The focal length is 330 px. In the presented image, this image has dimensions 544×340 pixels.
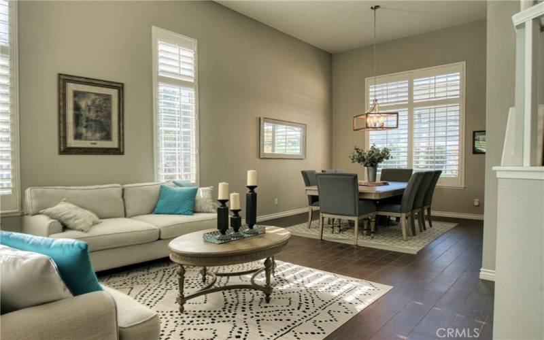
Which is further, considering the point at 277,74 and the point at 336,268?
the point at 277,74

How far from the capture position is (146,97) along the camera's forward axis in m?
4.39

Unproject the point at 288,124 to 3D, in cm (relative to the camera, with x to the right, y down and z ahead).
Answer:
(34, -95, 675)

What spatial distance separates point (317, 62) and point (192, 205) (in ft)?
16.7

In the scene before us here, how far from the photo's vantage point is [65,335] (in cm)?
112

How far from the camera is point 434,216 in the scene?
21.8 ft

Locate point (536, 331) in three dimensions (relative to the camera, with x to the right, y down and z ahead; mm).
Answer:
(1190, 728, 1475)

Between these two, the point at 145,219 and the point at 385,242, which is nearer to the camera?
the point at 145,219

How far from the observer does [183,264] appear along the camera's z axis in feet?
7.86

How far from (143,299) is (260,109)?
418cm

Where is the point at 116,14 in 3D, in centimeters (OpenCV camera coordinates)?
(-193, -193, 407)

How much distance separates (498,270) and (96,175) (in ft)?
13.1

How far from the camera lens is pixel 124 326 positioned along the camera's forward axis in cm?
133

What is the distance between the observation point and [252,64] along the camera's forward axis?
5969 millimetres

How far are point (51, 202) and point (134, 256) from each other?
101 cm

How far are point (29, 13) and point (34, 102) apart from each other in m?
0.91

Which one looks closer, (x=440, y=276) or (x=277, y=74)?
(x=440, y=276)

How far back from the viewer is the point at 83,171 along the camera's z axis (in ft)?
12.6

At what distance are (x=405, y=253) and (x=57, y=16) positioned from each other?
4847 mm

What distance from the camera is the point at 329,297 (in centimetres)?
275

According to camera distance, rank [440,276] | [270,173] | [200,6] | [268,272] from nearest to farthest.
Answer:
[268,272], [440,276], [200,6], [270,173]

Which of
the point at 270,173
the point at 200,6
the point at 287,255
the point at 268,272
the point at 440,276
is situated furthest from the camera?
the point at 270,173

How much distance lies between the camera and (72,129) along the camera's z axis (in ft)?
12.2
